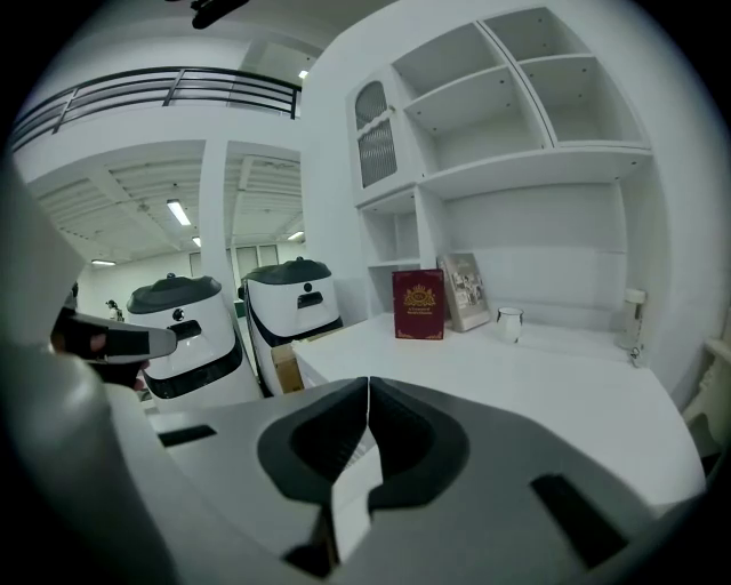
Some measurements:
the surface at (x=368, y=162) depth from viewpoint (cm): 61.3
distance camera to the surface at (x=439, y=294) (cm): 50.3
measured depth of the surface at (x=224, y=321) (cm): 73.6
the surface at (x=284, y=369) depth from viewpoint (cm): 64.1
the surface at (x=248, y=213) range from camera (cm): 345.0
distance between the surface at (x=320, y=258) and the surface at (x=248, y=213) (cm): 345.7
